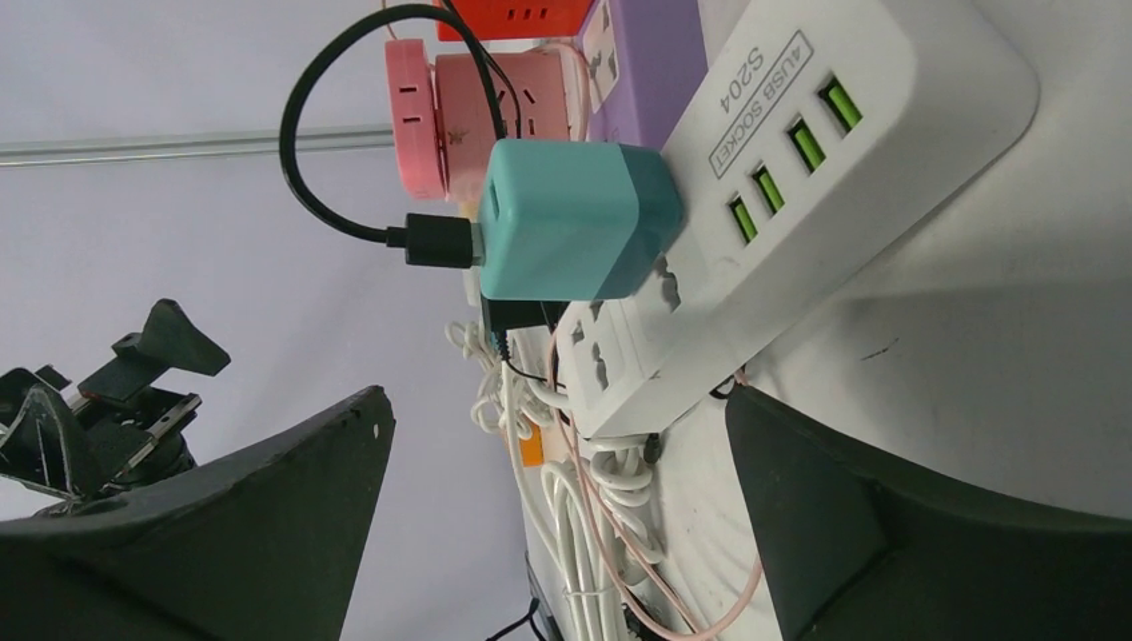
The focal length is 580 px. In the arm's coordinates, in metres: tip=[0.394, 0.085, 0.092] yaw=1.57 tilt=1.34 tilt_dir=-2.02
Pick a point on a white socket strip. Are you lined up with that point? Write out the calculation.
White socket strip: pixel (937, 80)
Spot straight below the gripper: (812, 359)
Error right in the picture ≈ 0.043 m
Error up in the picture ≈ 0.076 m
Picture right, in the arm's axes = (cos(yaw), sin(yaw)) = (cos(1.57), sin(1.57)) = (0.001, 1.000)
Picture up, in the arm's axes = (-sin(yaw), cos(yaw)) = (-1.000, 0.001)
Move = error right × picture right + error up × picture up = 0.043 × (0.001, 1.000) + 0.076 × (-1.000, 0.001) = (-0.076, 0.043) m
Goal = tip + move = (0.394, 0.085) + (-0.076, 0.043) = (0.318, 0.128) m
Distance to move = √((-0.076)² + 0.043²) = 0.087 m
Lined up (within 0.02 m)? 0.087 ≥ 0.02, so no
